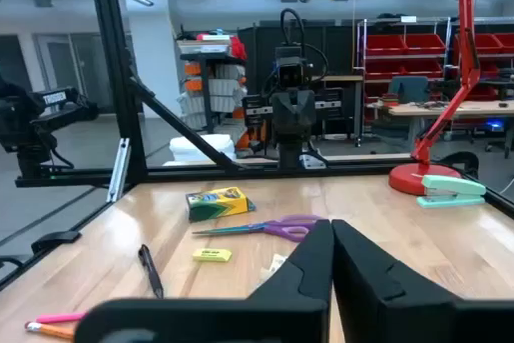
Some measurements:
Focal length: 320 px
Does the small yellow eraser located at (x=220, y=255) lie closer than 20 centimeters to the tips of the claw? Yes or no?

no

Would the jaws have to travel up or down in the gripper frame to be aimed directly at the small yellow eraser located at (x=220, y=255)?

down

